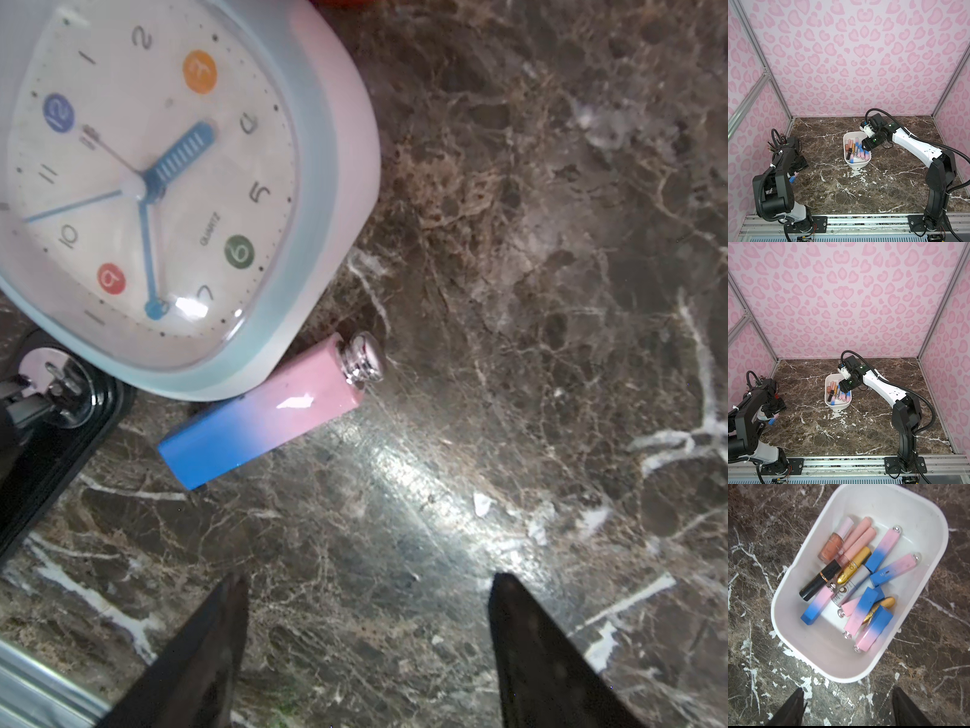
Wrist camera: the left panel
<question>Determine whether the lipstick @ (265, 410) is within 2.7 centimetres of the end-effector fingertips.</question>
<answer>No.</answer>
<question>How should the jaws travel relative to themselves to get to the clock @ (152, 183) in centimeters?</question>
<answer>Left by 5.1 centimetres, up by 8.0 centimetres, forward by 4.1 centimetres.</answer>
